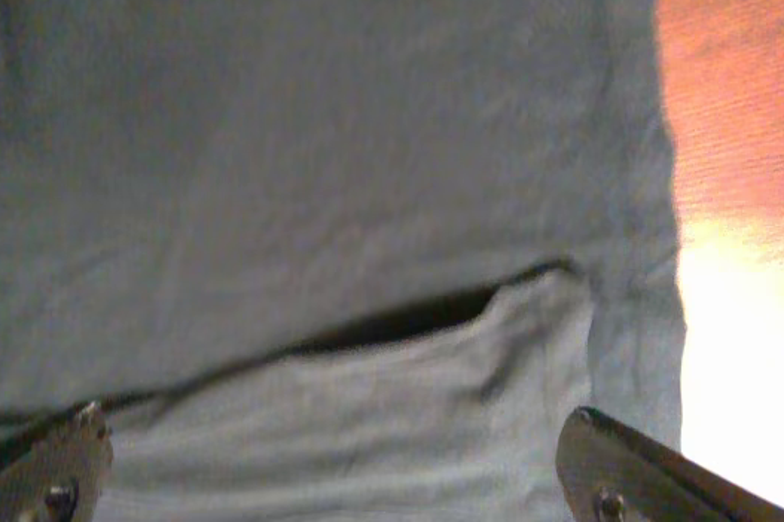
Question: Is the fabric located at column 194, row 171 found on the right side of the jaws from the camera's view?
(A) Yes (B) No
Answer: B

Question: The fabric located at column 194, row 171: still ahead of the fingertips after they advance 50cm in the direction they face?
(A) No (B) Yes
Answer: A

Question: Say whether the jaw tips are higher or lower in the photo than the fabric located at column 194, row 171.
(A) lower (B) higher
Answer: A

